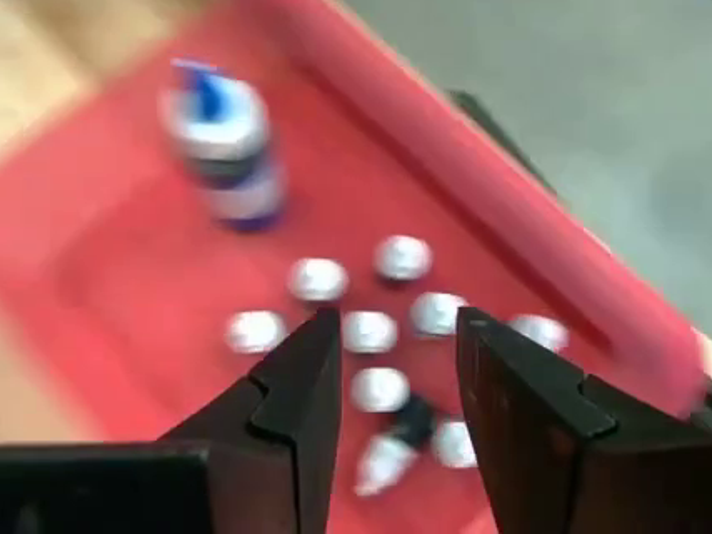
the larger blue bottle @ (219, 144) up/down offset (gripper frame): 0.020 m up
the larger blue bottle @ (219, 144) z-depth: 0.187 m
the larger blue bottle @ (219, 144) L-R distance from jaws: 0.057 m left
